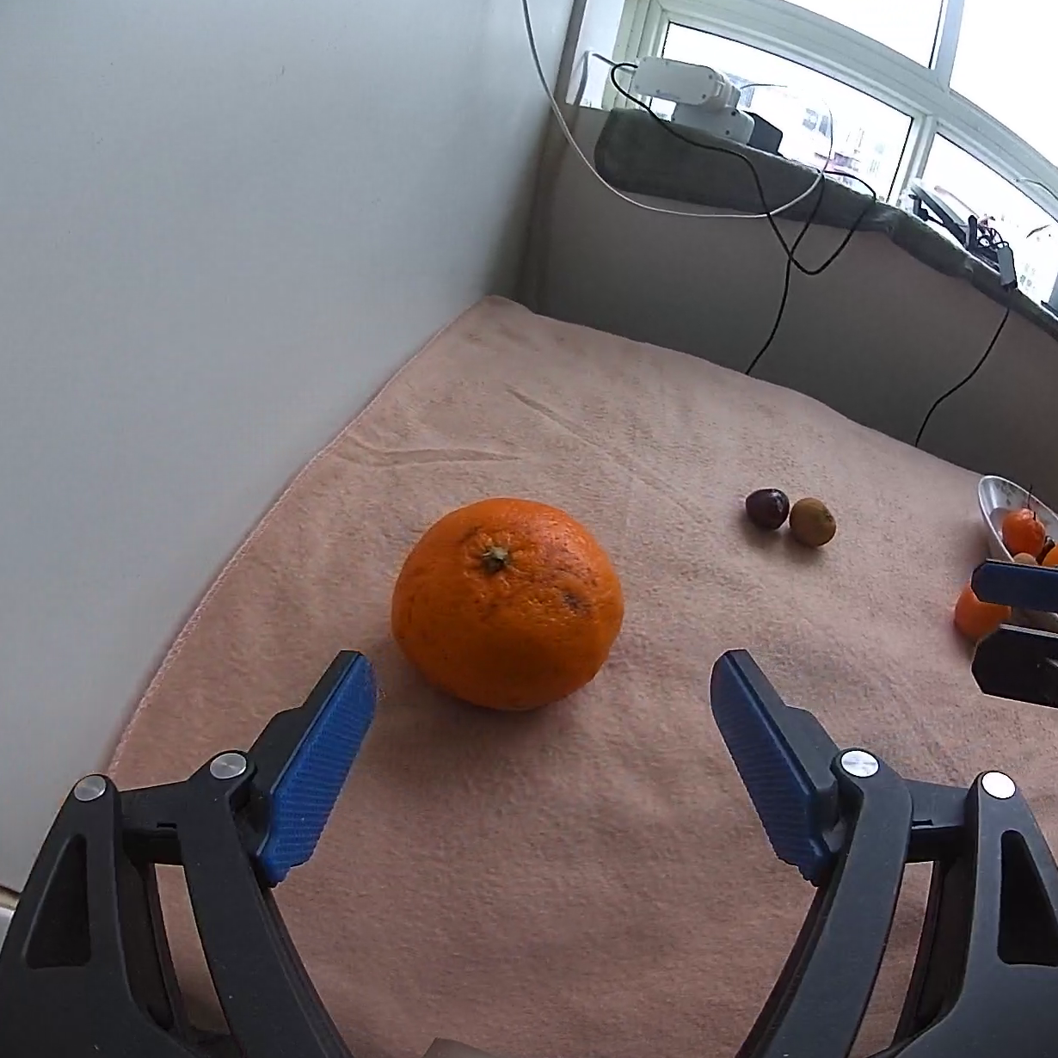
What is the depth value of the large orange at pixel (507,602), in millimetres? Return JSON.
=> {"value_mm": 144}
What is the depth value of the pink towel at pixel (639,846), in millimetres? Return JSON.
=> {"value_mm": 138}
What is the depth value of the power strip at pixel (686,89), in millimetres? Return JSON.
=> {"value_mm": 397}
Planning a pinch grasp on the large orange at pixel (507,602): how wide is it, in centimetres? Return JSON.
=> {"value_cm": 6.9}
